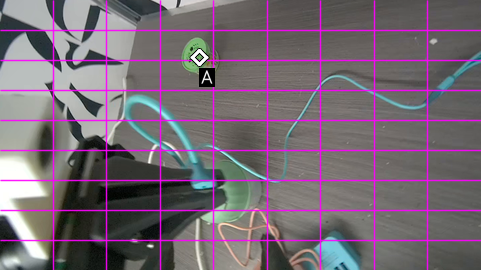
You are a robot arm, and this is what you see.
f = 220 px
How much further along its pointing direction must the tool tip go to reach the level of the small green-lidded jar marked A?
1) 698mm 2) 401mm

2)

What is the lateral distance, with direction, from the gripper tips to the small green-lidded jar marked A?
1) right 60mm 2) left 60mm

2)

